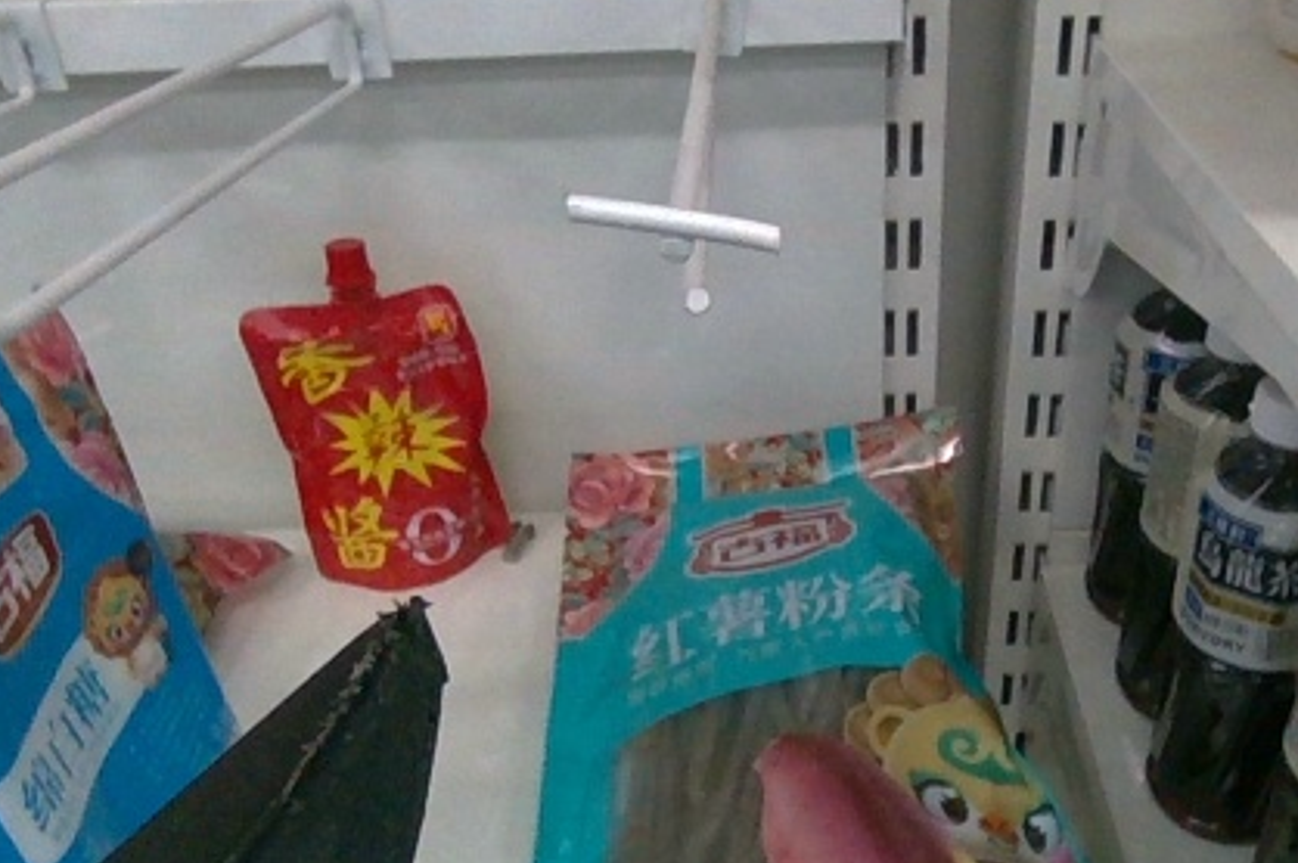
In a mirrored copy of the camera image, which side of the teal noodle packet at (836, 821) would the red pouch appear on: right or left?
Right.
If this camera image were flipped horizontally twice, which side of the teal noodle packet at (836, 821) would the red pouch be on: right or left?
Left.
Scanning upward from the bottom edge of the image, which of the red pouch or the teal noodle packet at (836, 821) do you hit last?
The red pouch.
